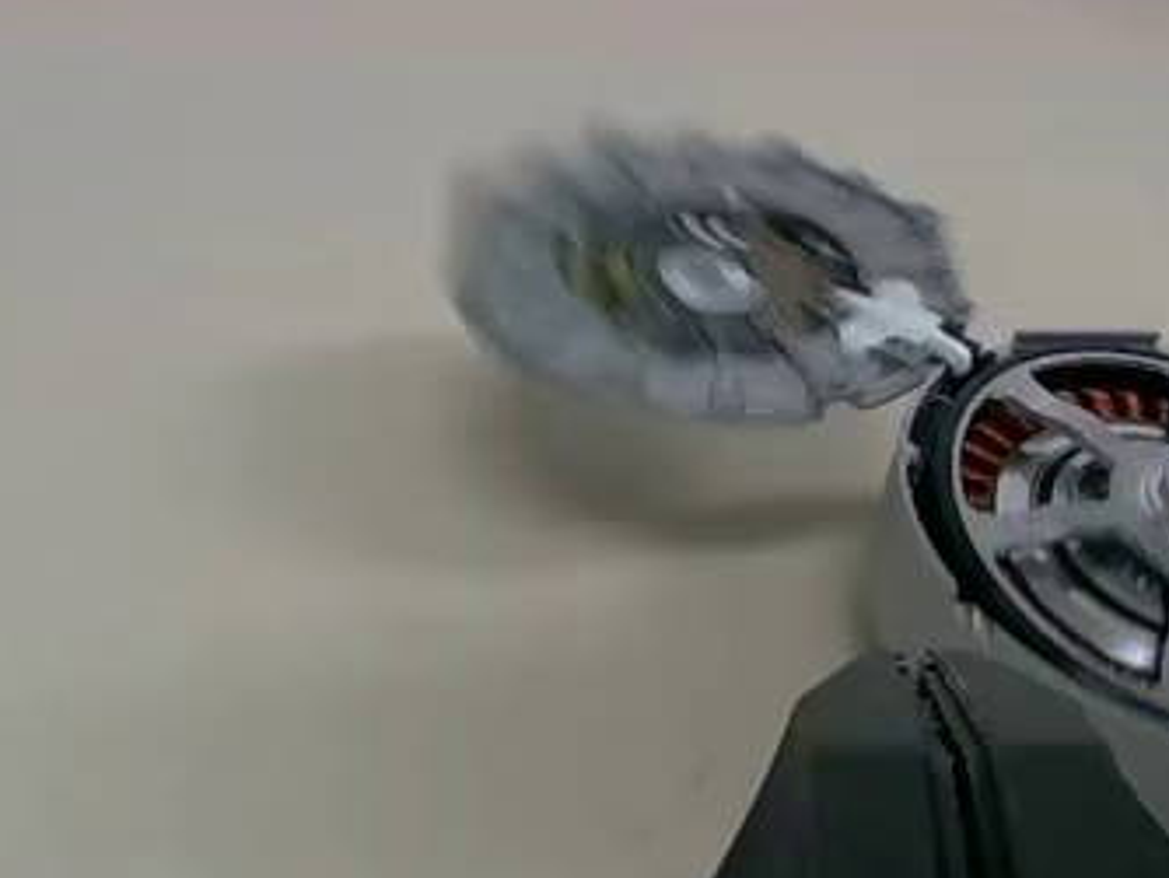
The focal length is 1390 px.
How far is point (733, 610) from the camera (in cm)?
23.1
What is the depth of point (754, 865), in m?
0.072
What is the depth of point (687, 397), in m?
0.225
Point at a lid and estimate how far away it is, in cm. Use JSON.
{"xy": [687, 278], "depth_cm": 23.2}
